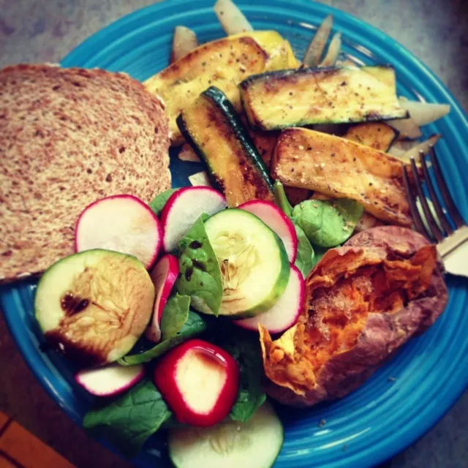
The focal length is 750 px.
Give me a length estimate for the baked sweet potato located at (355, 315).
A) 4.6 centimetres
B) 10.1 centimetres
C) 6.8 centimetres
B
Of the cucumber slice located at (247, 262) and the sliced onion located at (318, 43), which one is farther from the camera?
A) the sliced onion
B) the cucumber slice
A
How long do you think the radish slice located at (161, 292) is?
A) 1.0 centimetres
B) 7.8 centimetres
C) 4.0 centimetres
D) 2.0 centimetres
C
would the baked sweet potato located at (355, 315) be more than 9 centimetres across
A) No
B) Yes
A
Planning a pinch grasp on the sliced onion located at (318, 43): how wide is it?
0.8 centimetres
